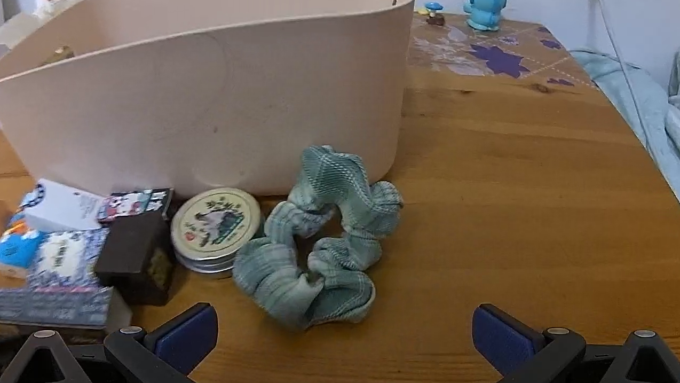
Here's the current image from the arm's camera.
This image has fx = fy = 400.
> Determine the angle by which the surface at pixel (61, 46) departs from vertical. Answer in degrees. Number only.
1
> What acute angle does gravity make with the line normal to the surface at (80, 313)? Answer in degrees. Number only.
5
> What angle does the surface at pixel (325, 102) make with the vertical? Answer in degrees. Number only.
5
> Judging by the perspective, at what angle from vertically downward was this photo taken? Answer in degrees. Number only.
46
